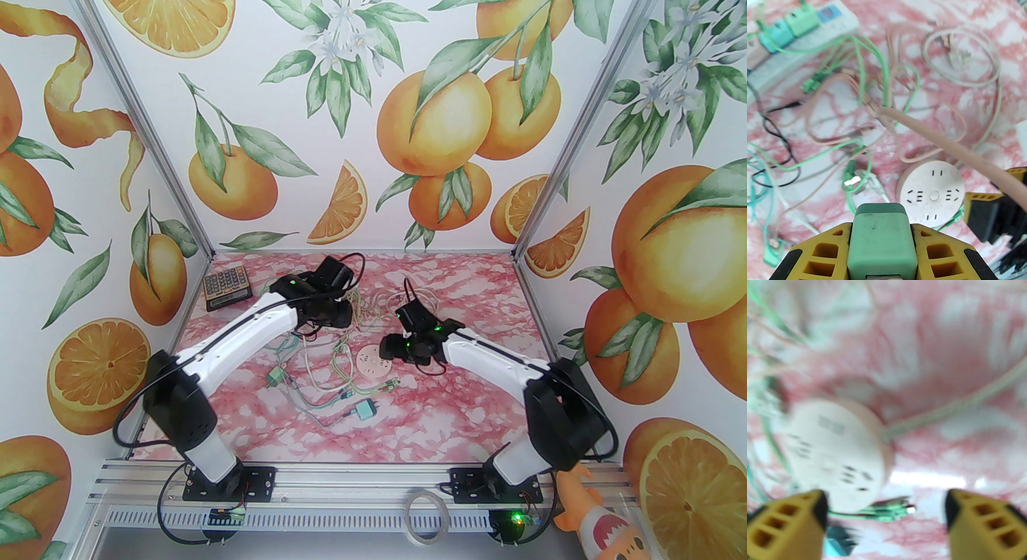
Measured left/right from the fingertips, the puck @ (837, 455) sits 0.040 m to the left.
The remaining forward travel before the fingers are even with the puck @ (837, 455) is 0.047 m.
